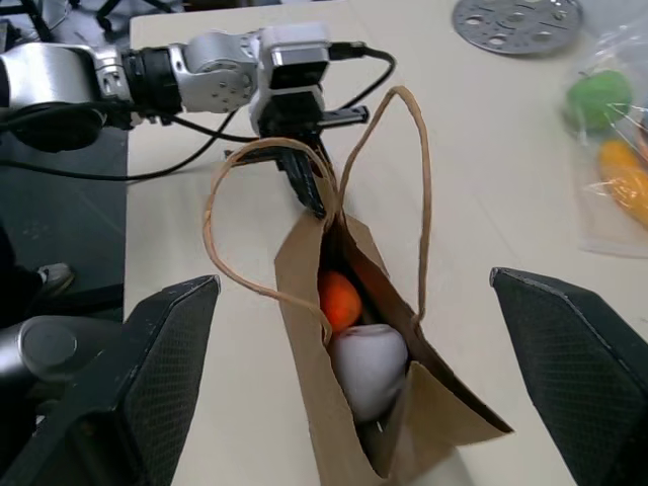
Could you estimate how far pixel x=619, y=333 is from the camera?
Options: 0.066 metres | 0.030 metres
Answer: 0.066 metres
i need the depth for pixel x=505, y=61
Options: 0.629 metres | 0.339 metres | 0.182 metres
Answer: 0.629 metres
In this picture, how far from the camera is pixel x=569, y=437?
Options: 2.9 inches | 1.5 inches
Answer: 2.9 inches
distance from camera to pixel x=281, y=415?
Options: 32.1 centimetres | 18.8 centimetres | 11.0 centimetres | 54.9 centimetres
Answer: 32.1 centimetres
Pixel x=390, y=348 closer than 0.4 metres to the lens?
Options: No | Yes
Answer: Yes
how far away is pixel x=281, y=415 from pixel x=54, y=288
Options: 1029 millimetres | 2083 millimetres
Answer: 1029 millimetres
